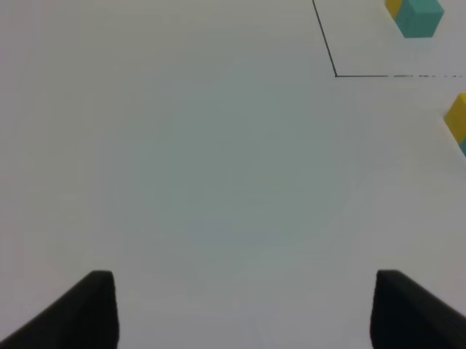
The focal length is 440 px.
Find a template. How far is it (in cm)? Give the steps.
Pixel: (416, 16)
Edges: (393, 18), (440, 18)
Size in the image = 440 - 393 = 47 px
Real size ~ 5.5 cm
Depth = focal length * real size / size in the image = 440 * 5.5 / 47 = 51.5 cm
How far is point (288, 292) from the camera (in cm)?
31.3
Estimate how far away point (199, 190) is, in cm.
36.4
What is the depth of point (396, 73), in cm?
47.3
